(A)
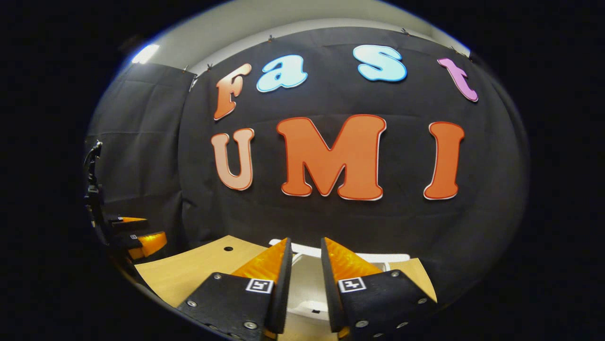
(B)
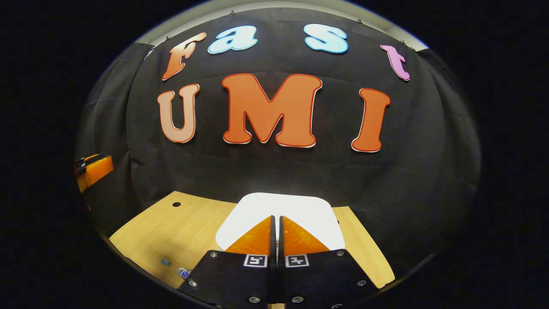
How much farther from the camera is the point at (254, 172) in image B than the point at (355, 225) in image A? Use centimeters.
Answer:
7.1 cm
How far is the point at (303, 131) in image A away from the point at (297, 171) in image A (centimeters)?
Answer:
~15.2 cm
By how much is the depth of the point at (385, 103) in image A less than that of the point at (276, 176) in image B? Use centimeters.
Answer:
14.8 cm
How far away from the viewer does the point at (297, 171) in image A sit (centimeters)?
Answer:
~50.0 cm
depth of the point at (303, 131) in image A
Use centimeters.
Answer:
~47.8 cm
